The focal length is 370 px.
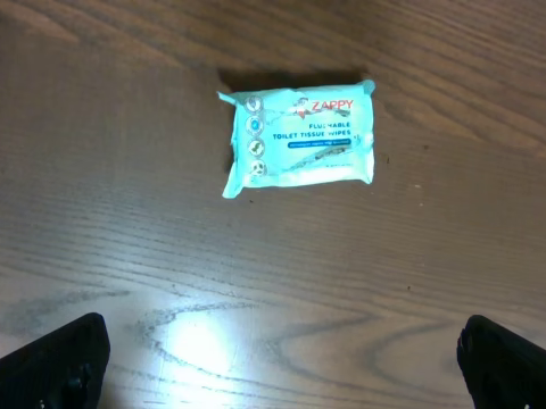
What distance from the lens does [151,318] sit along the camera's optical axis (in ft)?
1.012

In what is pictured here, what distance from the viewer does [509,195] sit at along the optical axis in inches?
13.99

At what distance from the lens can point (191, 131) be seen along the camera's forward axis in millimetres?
289

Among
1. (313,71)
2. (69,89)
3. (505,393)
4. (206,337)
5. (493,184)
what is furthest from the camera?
(493,184)

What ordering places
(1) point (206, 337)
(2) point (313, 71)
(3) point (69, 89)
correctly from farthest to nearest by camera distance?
(1) point (206, 337) → (2) point (313, 71) → (3) point (69, 89)

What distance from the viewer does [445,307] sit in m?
0.363

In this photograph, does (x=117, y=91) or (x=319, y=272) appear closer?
(x=117, y=91)

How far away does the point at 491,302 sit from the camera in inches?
14.69

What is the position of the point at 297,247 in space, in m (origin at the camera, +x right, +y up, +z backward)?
(0.021, -0.037, -0.322)

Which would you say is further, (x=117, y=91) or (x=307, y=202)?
(x=307, y=202)

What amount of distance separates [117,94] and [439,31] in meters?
0.270

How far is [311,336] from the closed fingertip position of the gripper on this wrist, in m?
0.262

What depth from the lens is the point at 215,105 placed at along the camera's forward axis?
0.289 m

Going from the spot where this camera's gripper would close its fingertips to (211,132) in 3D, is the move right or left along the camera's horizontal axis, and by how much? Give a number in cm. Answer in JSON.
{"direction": "left", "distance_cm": 5.0}

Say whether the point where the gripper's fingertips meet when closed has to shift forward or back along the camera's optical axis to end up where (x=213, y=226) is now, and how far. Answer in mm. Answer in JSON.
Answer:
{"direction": "forward", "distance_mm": 210}

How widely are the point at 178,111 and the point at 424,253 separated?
25.5 centimetres

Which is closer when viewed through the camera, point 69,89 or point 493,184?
point 69,89

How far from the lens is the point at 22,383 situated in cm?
7.0

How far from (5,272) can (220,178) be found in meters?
0.176

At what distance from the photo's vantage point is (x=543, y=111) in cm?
34.7

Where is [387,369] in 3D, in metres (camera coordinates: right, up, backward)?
(0.114, -0.164, -0.362)

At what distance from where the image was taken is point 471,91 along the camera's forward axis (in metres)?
0.329

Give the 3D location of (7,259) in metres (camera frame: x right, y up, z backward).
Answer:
(-0.200, -0.041, -0.279)

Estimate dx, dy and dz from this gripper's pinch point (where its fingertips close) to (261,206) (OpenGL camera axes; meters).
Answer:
(-0.011, 0.032, -0.214)

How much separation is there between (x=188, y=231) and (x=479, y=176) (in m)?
0.273

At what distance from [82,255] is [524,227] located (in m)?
0.411

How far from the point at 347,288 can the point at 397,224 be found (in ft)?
0.244
